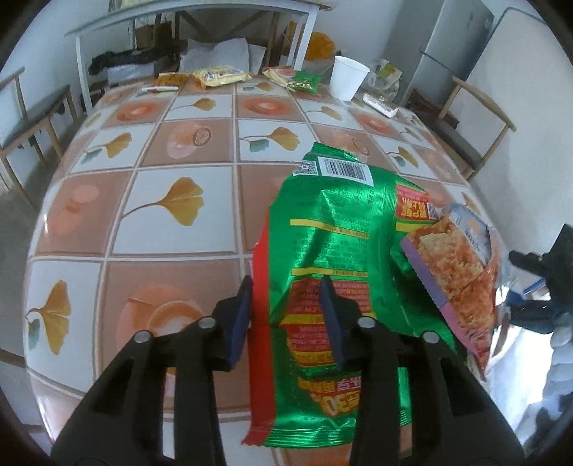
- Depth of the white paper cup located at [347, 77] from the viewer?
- The white paper cup located at [347, 77] sits about 338 mm away.
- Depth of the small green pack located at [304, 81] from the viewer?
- The small green pack located at [304, 81] sits about 328 mm away.
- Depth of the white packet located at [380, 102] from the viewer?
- The white packet located at [380, 102] sits about 383 mm away.
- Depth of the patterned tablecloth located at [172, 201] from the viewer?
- The patterned tablecloth located at [172, 201] sits about 158 mm away.
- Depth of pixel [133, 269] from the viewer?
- Pixel [133, 269] sits about 118 mm away.
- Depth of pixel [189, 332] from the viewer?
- Pixel [189, 332] sits about 67 mm away.
